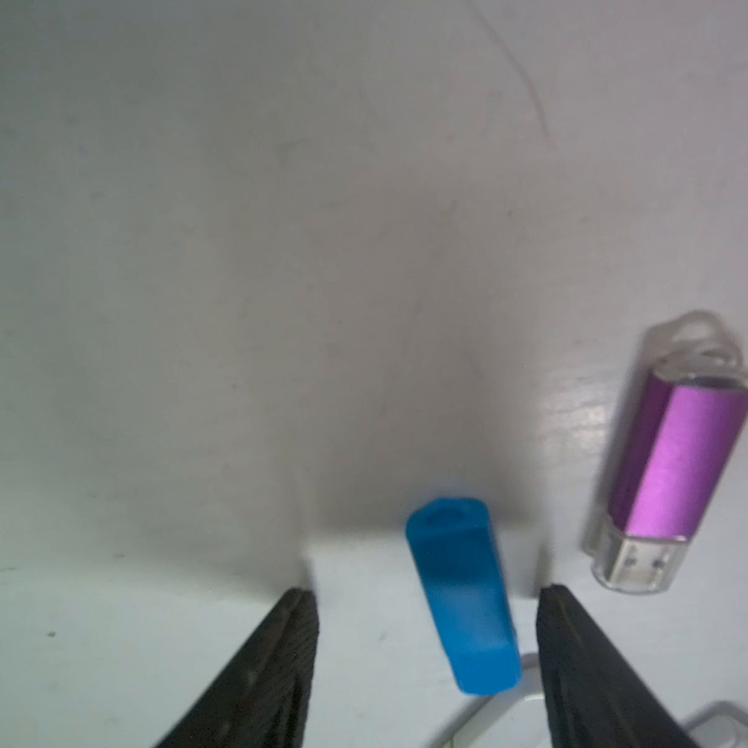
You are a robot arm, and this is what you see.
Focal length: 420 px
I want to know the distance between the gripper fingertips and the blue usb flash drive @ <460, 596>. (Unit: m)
0.009 metres
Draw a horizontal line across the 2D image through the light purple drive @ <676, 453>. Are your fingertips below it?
yes
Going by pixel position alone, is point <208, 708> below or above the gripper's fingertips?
below
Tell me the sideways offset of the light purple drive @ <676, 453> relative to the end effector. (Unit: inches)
1.7 inches right
